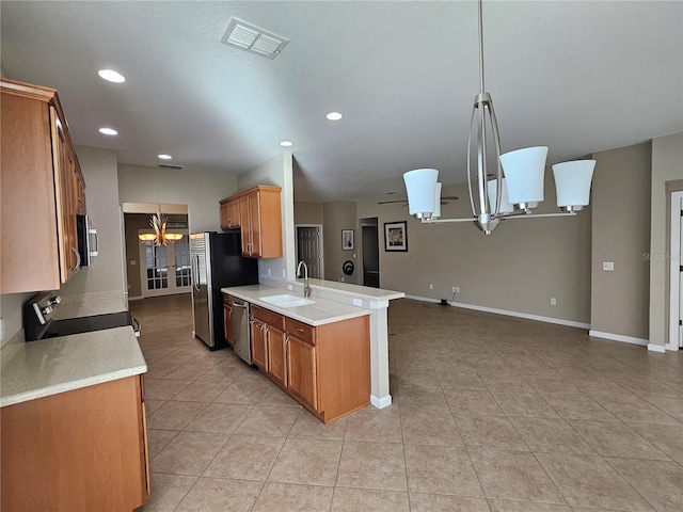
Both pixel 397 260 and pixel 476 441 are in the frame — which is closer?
pixel 476 441

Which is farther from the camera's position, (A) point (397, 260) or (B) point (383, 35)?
(A) point (397, 260)

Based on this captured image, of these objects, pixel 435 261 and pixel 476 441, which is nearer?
pixel 476 441

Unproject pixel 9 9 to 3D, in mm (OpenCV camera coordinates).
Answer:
(-1609, -1196, 1541)

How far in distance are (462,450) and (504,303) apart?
14.9ft

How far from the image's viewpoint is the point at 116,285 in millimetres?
3977

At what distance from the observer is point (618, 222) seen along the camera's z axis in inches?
171

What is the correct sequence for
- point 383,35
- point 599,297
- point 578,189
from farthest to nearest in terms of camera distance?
point 599,297 > point 383,35 > point 578,189

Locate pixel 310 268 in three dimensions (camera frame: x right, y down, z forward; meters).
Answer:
(-0.88, 0.34, 8.90)

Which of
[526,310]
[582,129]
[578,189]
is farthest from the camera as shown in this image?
[526,310]

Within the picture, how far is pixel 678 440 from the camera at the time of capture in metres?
2.28

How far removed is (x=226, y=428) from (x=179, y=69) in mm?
2650

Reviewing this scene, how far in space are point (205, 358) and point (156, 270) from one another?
22.0ft

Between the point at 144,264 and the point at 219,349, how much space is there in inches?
254

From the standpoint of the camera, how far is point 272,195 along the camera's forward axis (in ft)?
13.2

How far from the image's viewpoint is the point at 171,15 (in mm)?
1614

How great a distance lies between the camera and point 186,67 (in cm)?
210

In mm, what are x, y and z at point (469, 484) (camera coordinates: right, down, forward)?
(761, 1366, 1900)

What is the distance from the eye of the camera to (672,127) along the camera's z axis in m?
3.49

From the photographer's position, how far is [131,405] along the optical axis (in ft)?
5.27

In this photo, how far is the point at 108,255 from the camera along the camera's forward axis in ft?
12.8

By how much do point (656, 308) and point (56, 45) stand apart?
20.5 feet

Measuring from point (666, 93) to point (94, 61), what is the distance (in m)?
4.32
